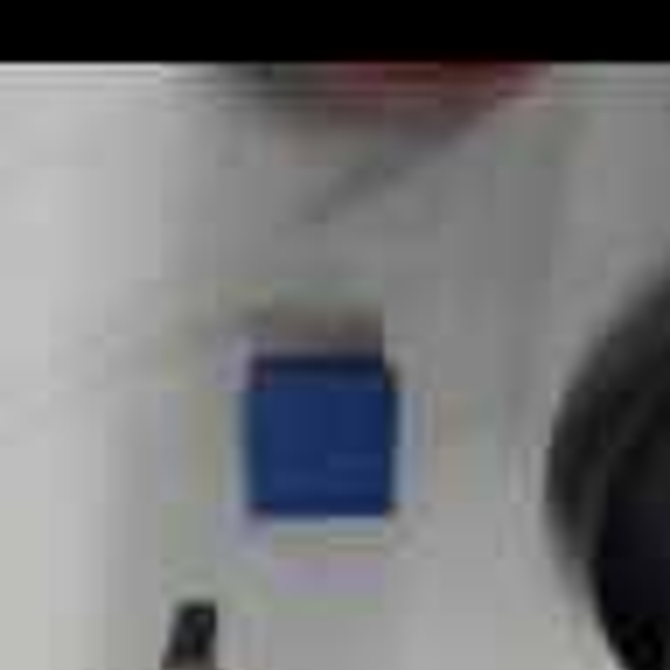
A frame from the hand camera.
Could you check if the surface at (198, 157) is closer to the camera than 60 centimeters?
Yes
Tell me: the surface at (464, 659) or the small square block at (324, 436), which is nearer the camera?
Looks like the small square block at (324, 436).
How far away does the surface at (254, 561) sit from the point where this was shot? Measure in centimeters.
About 37.2 centimeters.
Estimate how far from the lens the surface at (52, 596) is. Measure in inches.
Depth: 14.5 inches.
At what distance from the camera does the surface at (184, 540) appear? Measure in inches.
Estimated at 14.5 inches.
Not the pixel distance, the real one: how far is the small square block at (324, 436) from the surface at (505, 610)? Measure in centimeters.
Straight line: 13.6 centimeters.
